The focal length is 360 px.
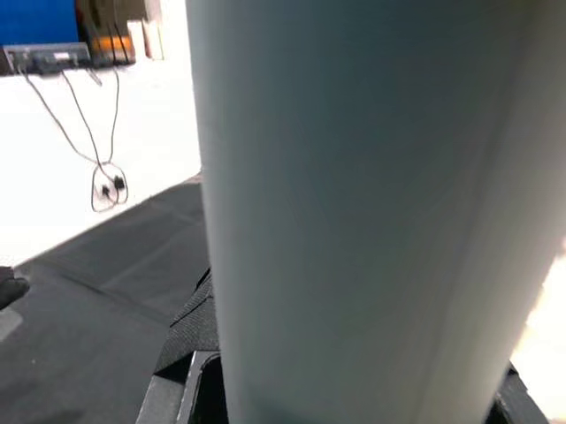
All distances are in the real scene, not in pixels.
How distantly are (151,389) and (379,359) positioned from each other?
0.128 ft

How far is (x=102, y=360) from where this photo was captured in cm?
36.1

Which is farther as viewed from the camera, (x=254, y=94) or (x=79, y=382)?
(x=79, y=382)

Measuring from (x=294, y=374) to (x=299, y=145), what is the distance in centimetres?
3.5

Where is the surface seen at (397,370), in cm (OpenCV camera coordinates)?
(1.7, 2.4, 5.1)

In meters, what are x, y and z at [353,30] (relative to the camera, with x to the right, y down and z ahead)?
(0.007, -0.018, 0.035)

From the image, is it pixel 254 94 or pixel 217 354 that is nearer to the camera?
pixel 254 94

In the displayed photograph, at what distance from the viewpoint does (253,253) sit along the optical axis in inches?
1.93

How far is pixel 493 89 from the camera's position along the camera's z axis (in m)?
0.04

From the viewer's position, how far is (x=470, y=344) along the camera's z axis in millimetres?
51

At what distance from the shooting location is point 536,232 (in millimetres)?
45

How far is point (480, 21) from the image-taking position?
34 mm

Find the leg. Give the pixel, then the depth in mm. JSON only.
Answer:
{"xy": [354, 202], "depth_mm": 42}

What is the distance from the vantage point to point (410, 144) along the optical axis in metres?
0.04

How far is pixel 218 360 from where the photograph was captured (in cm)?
6.4

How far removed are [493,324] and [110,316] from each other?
1.486 feet

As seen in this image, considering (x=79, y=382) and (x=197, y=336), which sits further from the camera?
(x=79, y=382)
